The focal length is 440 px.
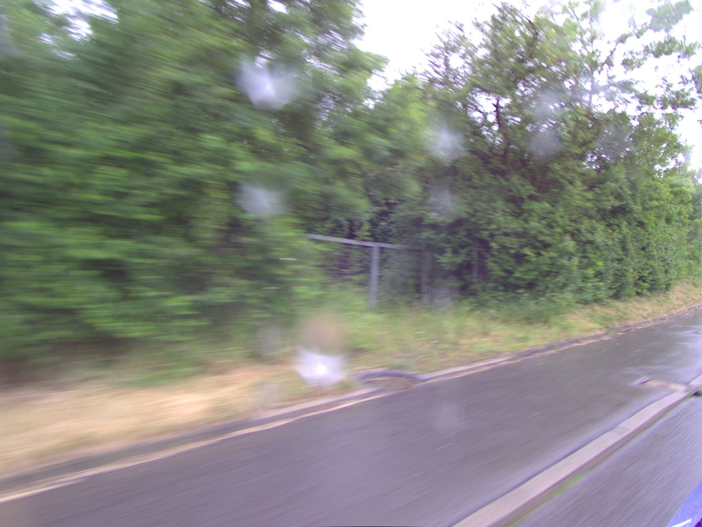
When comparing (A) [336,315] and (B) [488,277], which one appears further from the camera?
(B) [488,277]

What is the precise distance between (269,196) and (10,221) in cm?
256

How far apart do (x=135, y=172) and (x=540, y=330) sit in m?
7.80

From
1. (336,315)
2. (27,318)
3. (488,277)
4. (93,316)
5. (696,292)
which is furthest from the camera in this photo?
(696,292)

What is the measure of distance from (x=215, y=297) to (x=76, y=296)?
52.6 inches

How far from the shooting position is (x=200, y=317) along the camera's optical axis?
5705mm

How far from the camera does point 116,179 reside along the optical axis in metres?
4.62

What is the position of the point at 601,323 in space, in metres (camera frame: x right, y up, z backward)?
(5.69, -1.30, -9.63)

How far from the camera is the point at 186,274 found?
5.29 m

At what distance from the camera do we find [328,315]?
6.92 metres

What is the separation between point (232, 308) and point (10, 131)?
290 cm

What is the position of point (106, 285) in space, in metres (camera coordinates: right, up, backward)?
(-2.60, -0.22, -4.78)

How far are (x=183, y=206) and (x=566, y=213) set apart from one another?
27.7 ft

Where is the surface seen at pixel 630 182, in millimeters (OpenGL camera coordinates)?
(7623, 2134, -11490)

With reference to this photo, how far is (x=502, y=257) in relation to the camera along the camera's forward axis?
1102 cm

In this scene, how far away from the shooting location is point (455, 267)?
11165mm

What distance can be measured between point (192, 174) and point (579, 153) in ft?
43.7

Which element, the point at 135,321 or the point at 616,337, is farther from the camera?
the point at 616,337

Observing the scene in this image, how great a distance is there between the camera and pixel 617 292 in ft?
40.9

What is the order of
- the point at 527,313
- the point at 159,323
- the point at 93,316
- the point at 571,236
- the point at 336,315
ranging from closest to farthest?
the point at 93,316 < the point at 159,323 < the point at 336,315 < the point at 527,313 < the point at 571,236

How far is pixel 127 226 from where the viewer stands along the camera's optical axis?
4.79 metres

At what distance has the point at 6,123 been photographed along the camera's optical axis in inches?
167

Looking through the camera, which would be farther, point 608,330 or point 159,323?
point 608,330
